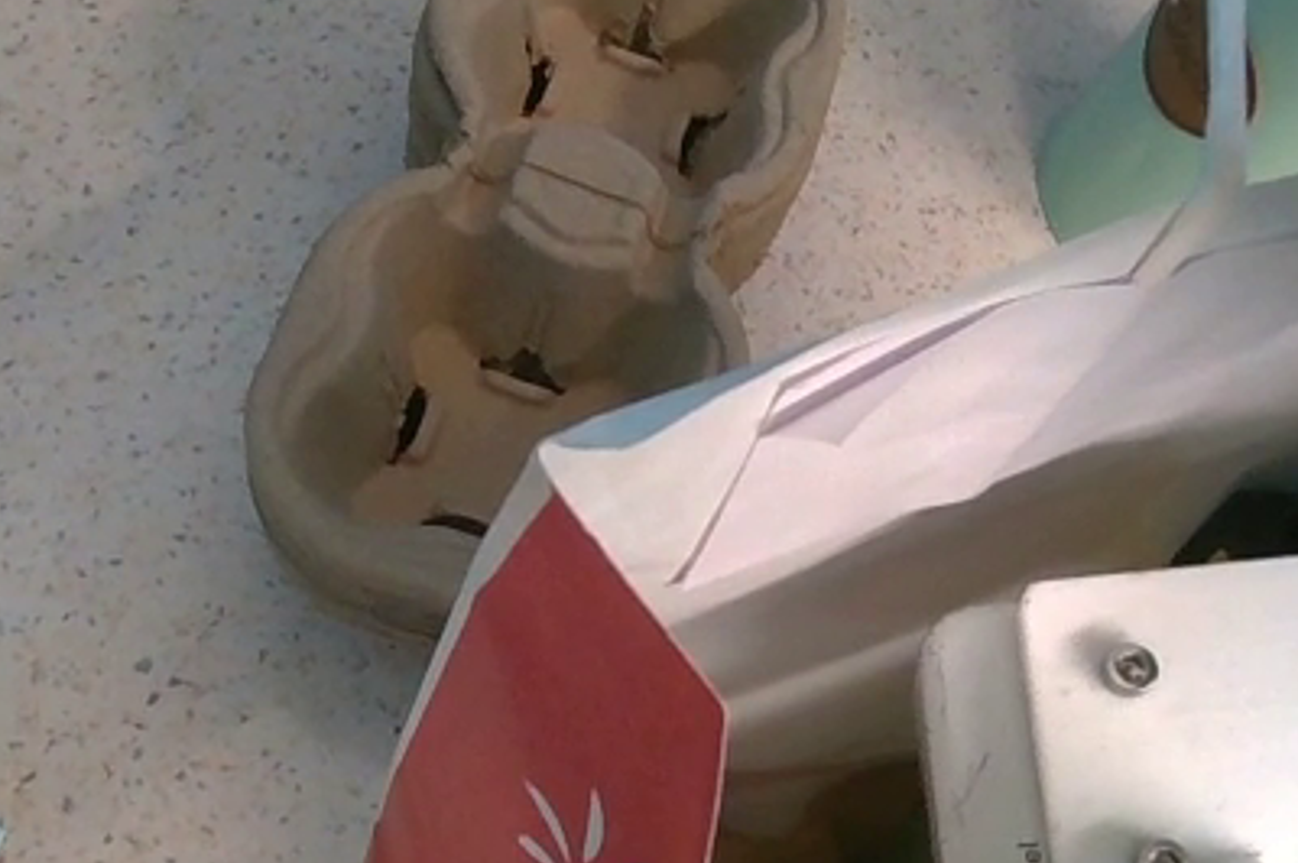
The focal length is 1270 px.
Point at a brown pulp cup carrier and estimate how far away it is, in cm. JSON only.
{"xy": [627, 40], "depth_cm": 36.2}
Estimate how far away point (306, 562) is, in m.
0.265
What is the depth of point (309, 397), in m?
0.268
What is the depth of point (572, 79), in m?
0.356
